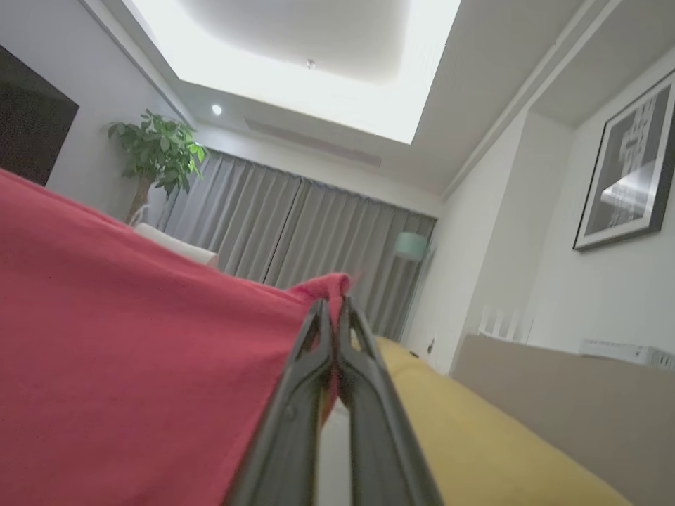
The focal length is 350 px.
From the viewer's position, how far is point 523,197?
1.907 metres

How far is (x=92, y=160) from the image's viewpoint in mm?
2907

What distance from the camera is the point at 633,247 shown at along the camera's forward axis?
120.6cm

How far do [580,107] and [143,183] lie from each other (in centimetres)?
349.5

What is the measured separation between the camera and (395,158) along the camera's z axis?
361.9cm

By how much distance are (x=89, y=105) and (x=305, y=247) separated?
2.275 m

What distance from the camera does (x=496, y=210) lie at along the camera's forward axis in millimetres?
1940

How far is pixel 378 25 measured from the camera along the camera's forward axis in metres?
2.191

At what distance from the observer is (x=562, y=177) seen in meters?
1.919

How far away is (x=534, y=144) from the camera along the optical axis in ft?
6.429

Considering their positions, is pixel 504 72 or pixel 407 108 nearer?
pixel 504 72

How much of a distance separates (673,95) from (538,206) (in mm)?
755

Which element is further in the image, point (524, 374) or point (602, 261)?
point (602, 261)

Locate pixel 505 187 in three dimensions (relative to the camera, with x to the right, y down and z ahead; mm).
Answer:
(910, -349, 1919)

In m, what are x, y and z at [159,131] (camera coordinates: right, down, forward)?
(-1.584, -1.081, 3.137)

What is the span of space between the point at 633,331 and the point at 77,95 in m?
3.549

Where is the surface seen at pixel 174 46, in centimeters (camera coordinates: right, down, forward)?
(-141.6, -179.1, 309.2)

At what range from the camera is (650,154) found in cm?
123.2

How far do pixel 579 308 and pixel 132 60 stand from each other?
3.599 m

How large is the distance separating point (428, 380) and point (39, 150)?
2.901m

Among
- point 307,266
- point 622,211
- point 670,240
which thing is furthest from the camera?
point 307,266

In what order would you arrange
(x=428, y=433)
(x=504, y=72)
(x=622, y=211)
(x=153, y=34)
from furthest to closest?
(x=153, y=34), (x=504, y=72), (x=622, y=211), (x=428, y=433)

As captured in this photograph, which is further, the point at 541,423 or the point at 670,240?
the point at 670,240
